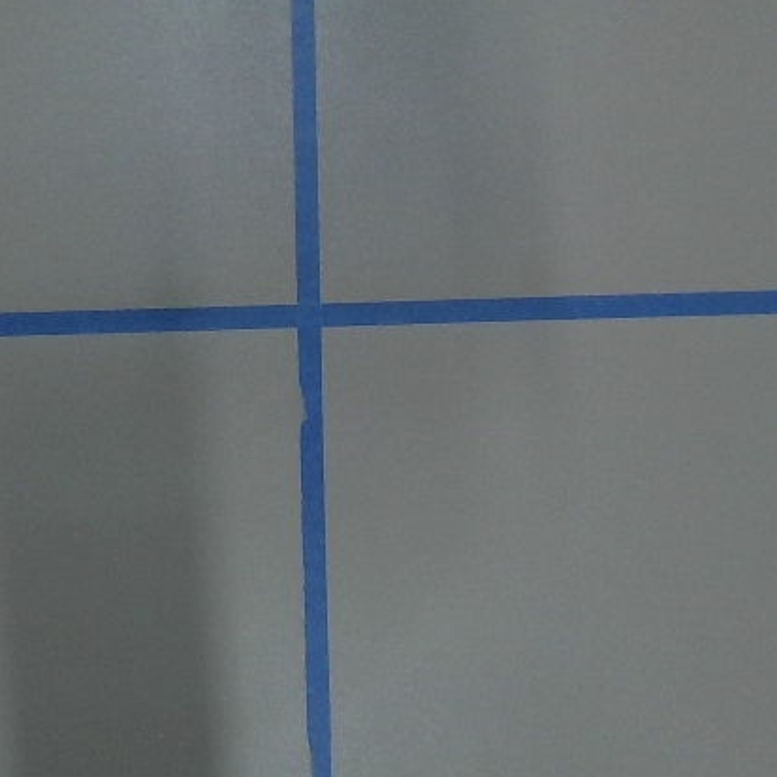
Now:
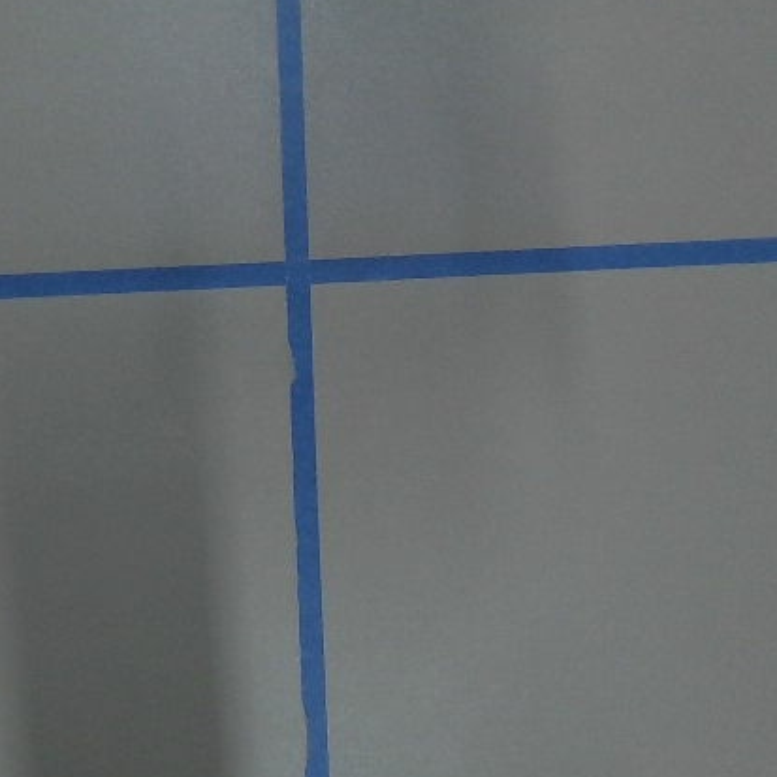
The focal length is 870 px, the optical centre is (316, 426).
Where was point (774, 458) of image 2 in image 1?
[761, 501]
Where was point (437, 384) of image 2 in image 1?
[442, 426]
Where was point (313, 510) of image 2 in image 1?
[320, 547]
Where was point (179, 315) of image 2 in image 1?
[192, 354]
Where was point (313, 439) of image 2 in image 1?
[321, 477]
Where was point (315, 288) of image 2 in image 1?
[326, 331]
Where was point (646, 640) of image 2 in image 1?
[638, 675]
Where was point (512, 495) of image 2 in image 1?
[513, 535]
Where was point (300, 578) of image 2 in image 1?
[306, 613]
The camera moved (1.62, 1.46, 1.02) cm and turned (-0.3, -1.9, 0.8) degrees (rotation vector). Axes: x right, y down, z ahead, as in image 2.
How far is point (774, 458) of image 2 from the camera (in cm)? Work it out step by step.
In image 1: (761, 501)
Lens distortion: small
With the camera's turn undone = (761, 501) rotated by (0.3, 1.9, -0.8) degrees = (799, 491)
Disparity in y = 491 - 458 = 33 px
Pixels from centre = 491 - 426 = 65 px
Depth = (focal length * move down - pixels from centre * move ahead) / disparity = (870 * 1.46 - 65 * 1.02) / 33 = (1270.2 - 66.3) / 33 = 1203.9 / 33 = 36.5 cm
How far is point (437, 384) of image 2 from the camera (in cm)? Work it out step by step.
In image 1: (442, 426)
Lens distortion: small
With the camera's turn undone = (442, 426) rotated by (0.3, 1.9, -0.8) degrees = (472, 419)
Disparity in x = 472 - 437 = 35 px
Pixels from centre = 472 - 316 = 156 px
Depth = (focal length * move right - pixels from centre * move ahead) / disparity = (870 * 1.62 - 156 * 1.02) / 35 = (1409.4 - 159.12) / 35 = 1250.28 / 35 = 35.7 cm
